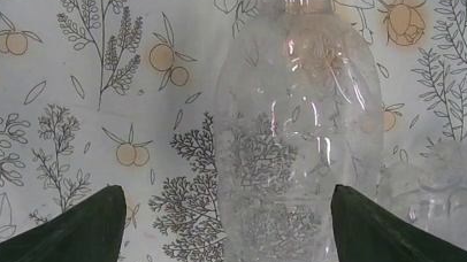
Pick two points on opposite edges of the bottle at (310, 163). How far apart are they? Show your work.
Physical size ≈ 7.5 cm
Edge pixels: (216, 163), (380, 163)
Apparent size = 380 − 216 = 164 px
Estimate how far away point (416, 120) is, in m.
0.212
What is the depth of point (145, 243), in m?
0.223
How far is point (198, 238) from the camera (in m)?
0.224
